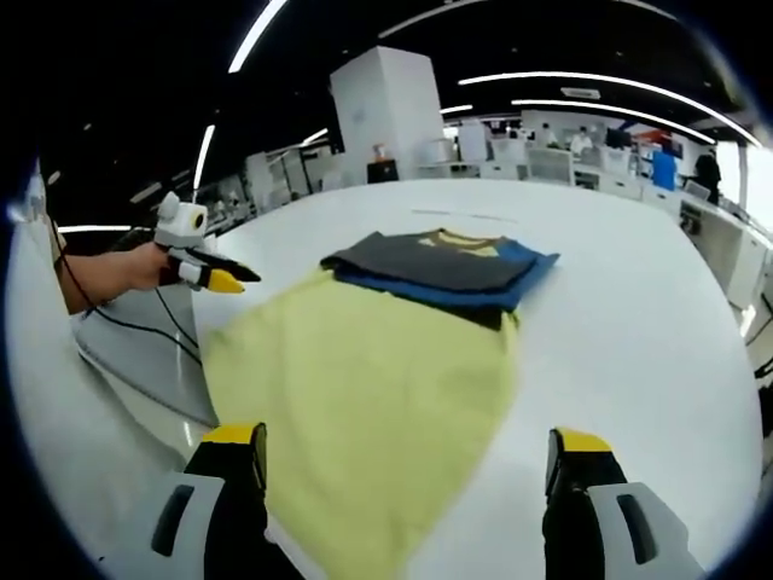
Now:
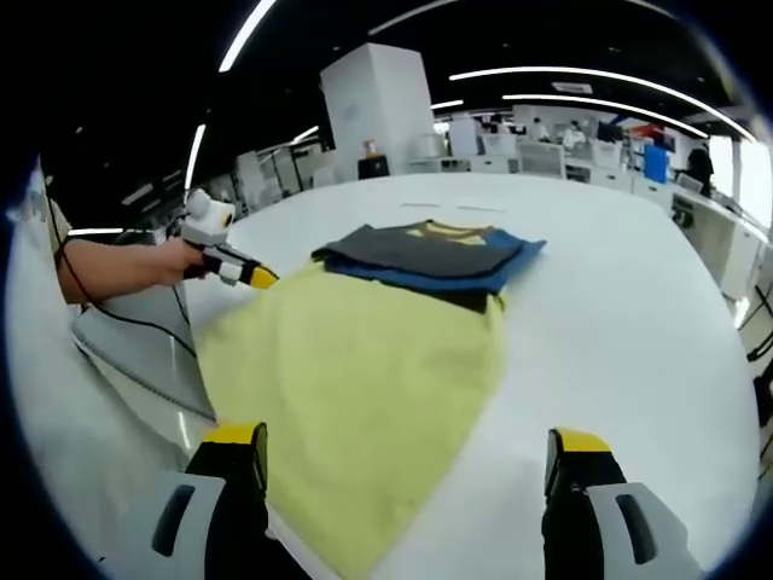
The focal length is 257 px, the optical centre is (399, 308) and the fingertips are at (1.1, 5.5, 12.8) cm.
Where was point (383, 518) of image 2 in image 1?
[391, 538]
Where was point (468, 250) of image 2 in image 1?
[481, 262]
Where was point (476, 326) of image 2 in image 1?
[490, 344]
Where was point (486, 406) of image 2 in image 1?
[499, 427]
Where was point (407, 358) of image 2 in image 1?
[419, 376]
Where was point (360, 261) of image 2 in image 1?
[370, 271]
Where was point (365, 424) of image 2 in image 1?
[374, 443]
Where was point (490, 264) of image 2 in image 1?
[505, 278]
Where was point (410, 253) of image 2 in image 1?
[421, 264]
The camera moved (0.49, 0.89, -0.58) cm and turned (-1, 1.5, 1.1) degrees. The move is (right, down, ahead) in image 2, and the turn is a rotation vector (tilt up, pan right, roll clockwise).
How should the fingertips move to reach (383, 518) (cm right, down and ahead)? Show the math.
In image 1: (391, 538)
Lens distortion: too large to triangulate
Estimated depth: about 9.9 cm
Right of the camera: about -0.8 cm
Down from the camera: about 10.7 cm
Offset = (right, down, depth) - fingertips = (-0.8, 10.7, 9.9) - (1.1, 5.5, 12.8) = (-1.9, 5.2, -2.9) cm
Would closing now pinch that exact spot? no
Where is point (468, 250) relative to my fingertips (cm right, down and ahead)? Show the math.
In image 1: (481, 262)
Lens distortion: small
Corrected for the turn = (481, 262) rotated by (1, -1.5, -1.1) degrees = (473, 256)
Disparity in y = 256 - 250 = 6 px, too small to triangulate
Estimated depth: about 30.1 cm
Right of the camera: about 8.4 cm
Down from the camera: about -7.0 cm
Offset = (right, down, depth) - fingertips = (8.4, -7.0, 30.1) - (1.1, 5.5, 12.8) = (7.3, -12.5, 17.3) cm
Would closing now pinch that exact spot? no
